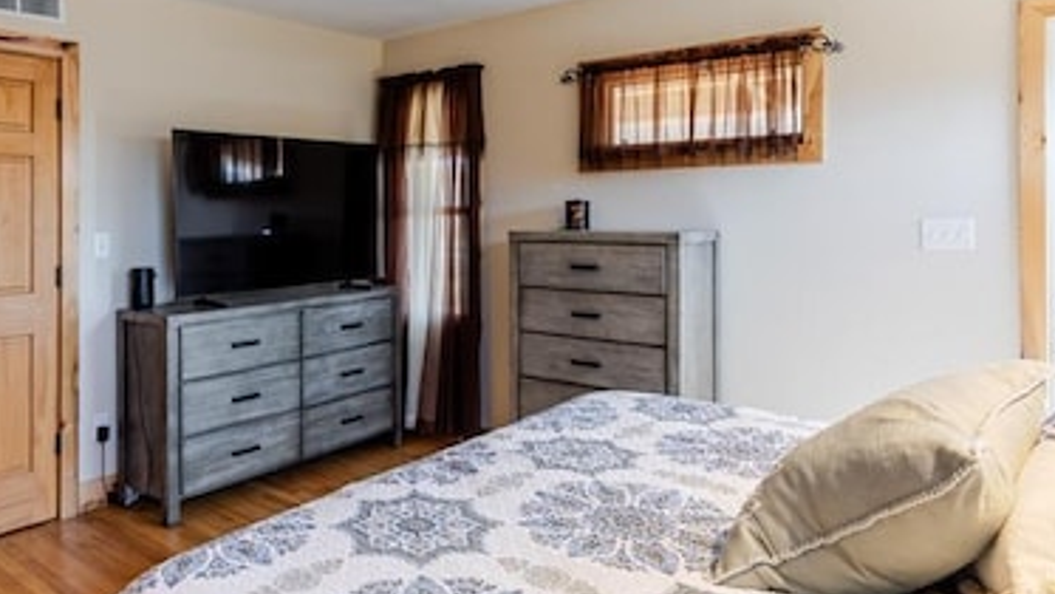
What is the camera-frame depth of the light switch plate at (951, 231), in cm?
296.1
